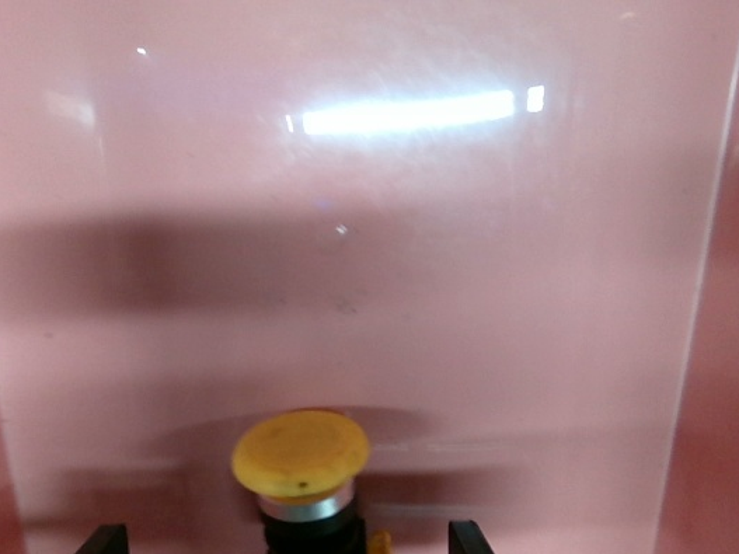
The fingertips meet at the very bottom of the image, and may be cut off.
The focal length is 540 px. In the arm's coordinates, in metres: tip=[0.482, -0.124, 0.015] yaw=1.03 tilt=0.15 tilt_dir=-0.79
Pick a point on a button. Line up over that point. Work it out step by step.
Button: at (302, 542)
Spot straight below the gripper: (290, 536)
Error right in the picture ≈ 0.005 m
Error up in the picture ≈ 0.004 m
Picture right, in the arm's axes = (cos(yaw), sin(yaw)) = (cos(1.03), sin(1.03)) = (0.515, 0.857)
Picture up, in the arm's axes = (-sin(yaw), cos(yaw)) = (-0.857, 0.515)
Move = error right × picture right + error up × picture up = 0.005 × (0.515, 0.857) + 0.004 × (-0.857, 0.515) = (-0.001, 0.006) m
New position = tip + move = (0.482, -0.124) + (-0.001, 0.006) = (0.481, -0.118) m
Length of the move = √((-0.001)² + 0.006²) = 0.006 m
Lined up already (within 0.02 m)? 0.006 < 0.02, so yes
